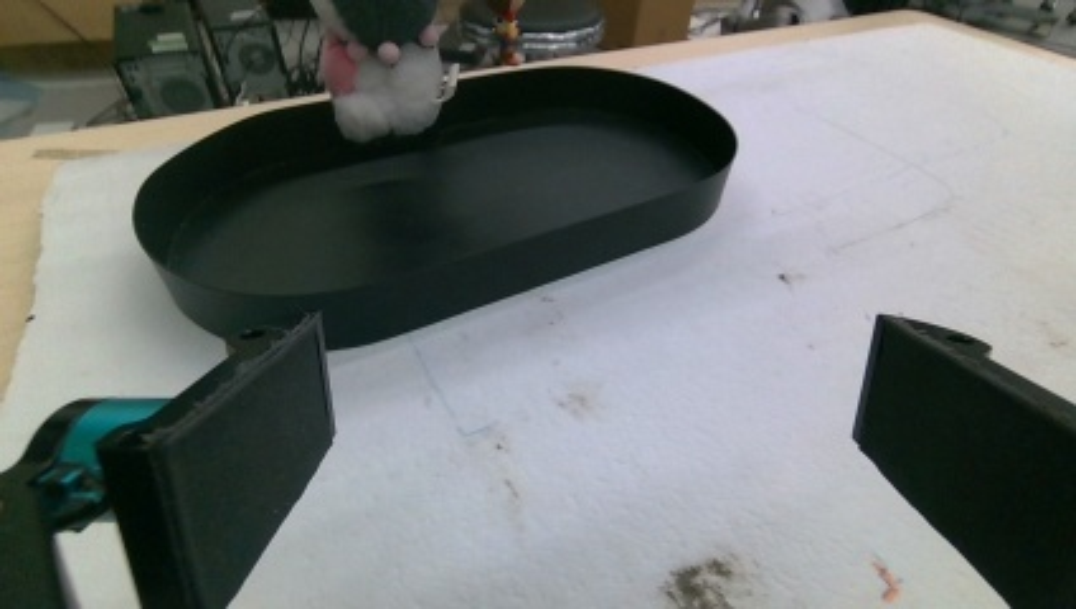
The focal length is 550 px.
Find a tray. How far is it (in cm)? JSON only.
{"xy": [419, 305], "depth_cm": 21.7}
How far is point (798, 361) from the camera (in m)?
0.22
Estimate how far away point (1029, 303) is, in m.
0.26
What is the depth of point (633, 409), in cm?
20.2
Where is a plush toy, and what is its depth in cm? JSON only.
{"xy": [381, 77], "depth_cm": 25.6}
